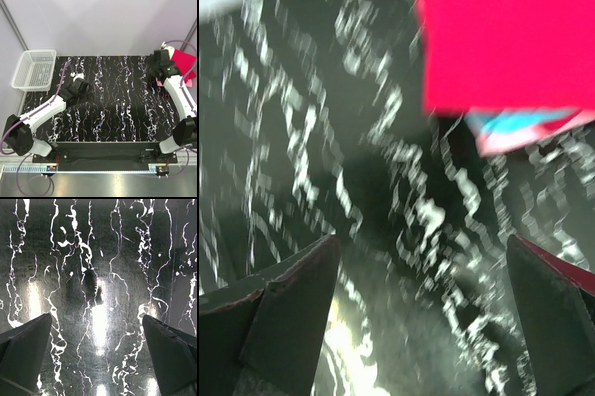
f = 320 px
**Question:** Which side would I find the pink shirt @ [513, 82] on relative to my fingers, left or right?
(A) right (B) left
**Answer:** A

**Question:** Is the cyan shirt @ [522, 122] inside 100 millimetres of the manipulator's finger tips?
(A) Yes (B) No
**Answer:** B

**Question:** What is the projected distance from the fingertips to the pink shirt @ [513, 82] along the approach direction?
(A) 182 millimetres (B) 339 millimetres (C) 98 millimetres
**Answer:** A

